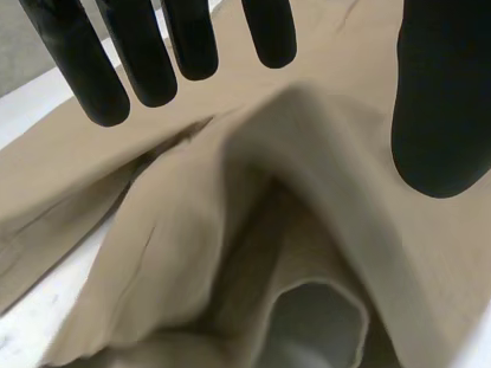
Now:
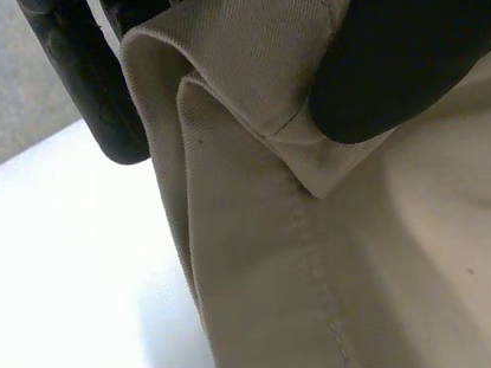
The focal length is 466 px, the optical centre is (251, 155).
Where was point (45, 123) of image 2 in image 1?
out of view
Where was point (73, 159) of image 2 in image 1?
out of view
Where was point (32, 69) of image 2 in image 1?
out of view
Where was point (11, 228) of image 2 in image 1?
out of view
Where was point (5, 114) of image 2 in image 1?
out of view
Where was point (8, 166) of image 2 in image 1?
out of view
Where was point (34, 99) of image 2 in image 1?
out of view
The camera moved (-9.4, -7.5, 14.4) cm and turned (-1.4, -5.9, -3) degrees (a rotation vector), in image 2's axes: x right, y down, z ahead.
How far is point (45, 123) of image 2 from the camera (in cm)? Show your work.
In image 1: out of view, so can't triangulate
Depth by eye ≈ 61.9 cm
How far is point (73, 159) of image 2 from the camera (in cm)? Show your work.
In image 1: out of view, so can't triangulate
Depth by eye ≈ 54.2 cm
